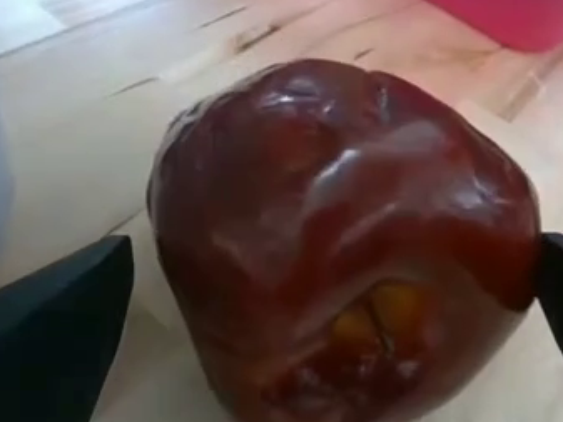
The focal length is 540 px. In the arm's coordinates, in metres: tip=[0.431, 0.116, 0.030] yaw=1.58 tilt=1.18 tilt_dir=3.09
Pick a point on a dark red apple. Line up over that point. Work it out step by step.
Dark red apple: at (348, 249)
Spot straight below the gripper: (340, 256)
Gap right in the picture ~ -0.005 m
Gap up in the picture ~ -0.017 m
Picture right, in the arm's axes = (cos(yaw), sin(yaw)) = (cos(1.58), sin(1.58)) = (-0.009, 1.000)
Picture up, in the arm's axes = (-sin(yaw), cos(yaw)) = (-1.000, -0.009)
Move = gap right * picture right + gap up * picture up = -0.005 * (-0.009, 1.000) + (-0.017) * (-1.000, -0.009) = (0.017, -0.005) m
New position = tip + move = (0.431, 0.116) + (0.017, -0.005) = (0.448, 0.111) m
Length of the move = sqrt(0.017**2 + (-0.005)**2) = 0.018 m
Lined up to begin with (within 0.02 m)? 0.018 < 0.02, so yes
